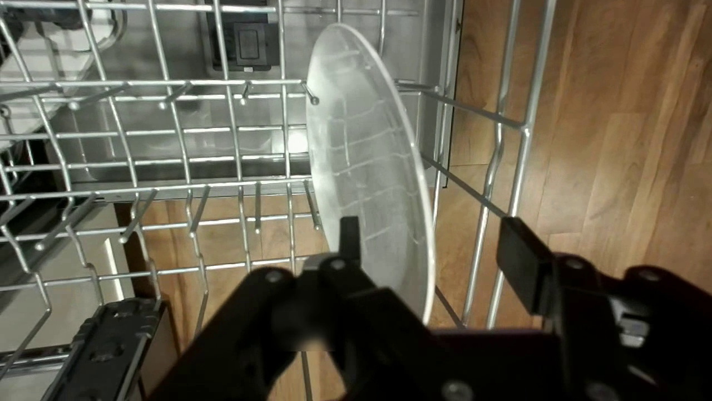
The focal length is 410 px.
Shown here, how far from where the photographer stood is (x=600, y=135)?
1.077 metres

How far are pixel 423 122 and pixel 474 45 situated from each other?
0.320 meters

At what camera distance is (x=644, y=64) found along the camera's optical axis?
102.4 cm

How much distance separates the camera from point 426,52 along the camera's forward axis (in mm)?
717

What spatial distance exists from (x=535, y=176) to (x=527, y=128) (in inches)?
37.53

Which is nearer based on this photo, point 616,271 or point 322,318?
point 322,318

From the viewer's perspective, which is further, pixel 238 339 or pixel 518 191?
pixel 518 191

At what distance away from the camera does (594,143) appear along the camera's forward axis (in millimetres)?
1082

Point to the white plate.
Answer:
(370, 144)

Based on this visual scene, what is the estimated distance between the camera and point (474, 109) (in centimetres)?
26.3

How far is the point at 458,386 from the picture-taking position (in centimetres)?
7.0

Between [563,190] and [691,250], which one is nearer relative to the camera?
[563,190]

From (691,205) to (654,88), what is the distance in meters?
0.415

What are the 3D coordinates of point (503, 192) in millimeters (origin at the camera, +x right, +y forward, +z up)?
(384, 1082, 24)

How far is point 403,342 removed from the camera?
0.084 metres

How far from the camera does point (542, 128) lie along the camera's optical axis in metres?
1.039

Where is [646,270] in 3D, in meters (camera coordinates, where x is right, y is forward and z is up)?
(0.084, 0.120, -0.020)

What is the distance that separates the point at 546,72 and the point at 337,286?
104.4 centimetres
